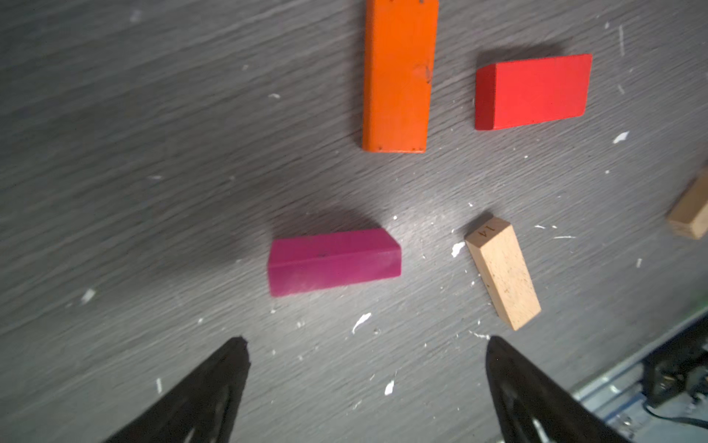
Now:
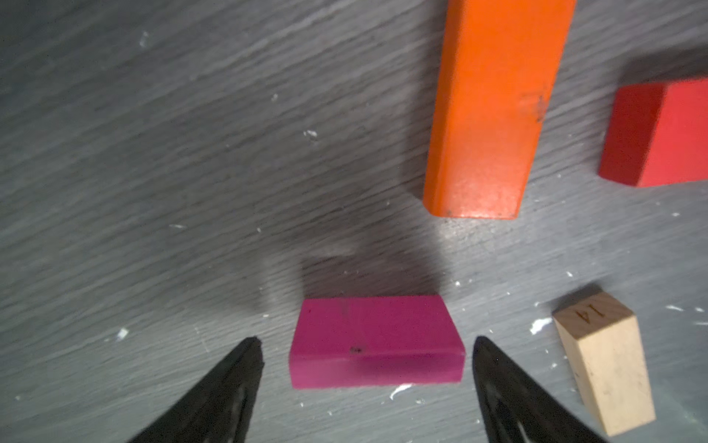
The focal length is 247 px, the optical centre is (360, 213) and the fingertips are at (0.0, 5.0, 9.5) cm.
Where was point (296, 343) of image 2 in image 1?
[272, 256]
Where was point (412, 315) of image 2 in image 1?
[364, 238]
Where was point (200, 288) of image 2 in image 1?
[175, 238]
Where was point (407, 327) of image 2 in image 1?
[361, 243]
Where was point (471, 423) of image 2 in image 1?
[421, 348]
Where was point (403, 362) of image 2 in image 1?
[358, 264]
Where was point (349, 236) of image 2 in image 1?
[308, 181]
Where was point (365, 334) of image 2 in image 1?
[327, 247]
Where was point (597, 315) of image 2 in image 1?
[490, 231]
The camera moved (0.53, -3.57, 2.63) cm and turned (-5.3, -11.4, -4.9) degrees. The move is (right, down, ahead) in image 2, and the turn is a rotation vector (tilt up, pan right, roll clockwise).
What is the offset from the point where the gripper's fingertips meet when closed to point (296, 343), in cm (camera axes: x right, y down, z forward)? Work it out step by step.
In image 1: (272, 256)
Lens distortion: small
With the camera's turn undone = (272, 256) rotated by (5.3, 11.4, 4.9) degrees = (323, 226)
Disparity in y = 226 - 343 = -117 px
Pixels from centre = 226 - 213 = 13 px
Depth = (focal length · move down - pixels from centre · move ahead) / disparity = (247 · (-3.57) - 13 · 2.63) / (-117) = (-881.79 - 34.19) / (-117) = -915.98 / (-117) = 7.8 cm
Right of the camera ≈ -2.0 cm
Down from the camera ≈ 3.9 cm
From the fingertips = (right, down, depth) - fingertips = (-2.0, 3.9, 7.8) - (0.0, 5.0, 9.5) = (-2.0, -1.1, -1.7) cm
Between the fingers? no
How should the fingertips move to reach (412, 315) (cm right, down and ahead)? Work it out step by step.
In image 1: (364, 238)
Lens distortion: small
With the camera's turn undone = (364, 238) rotated by (5.3, 11.4, 4.9) degrees = (413, 218)
Disparity in y = 218 - 315 = -97 px
Pixels from centre = 218 - 213 = 5 px
Depth = (focal length · move down - pixels from centre · move ahead) / disparity = (247 · (-3.57) - 5 · 2.63) / (-97) = (-881.79 - 13.15) / (-97) = -894.94 / (-97) = 9.2 cm
Right of the camera ≈ 2.0 cm
Down from the camera ≈ 3.6 cm
From the fingertips = (right, down, depth) - fingertips = (2.0, 3.6, 9.2) - (0.0, 5.0, 9.5) = (2.0, -1.4, -0.3) cm
Between the fingers? maybe
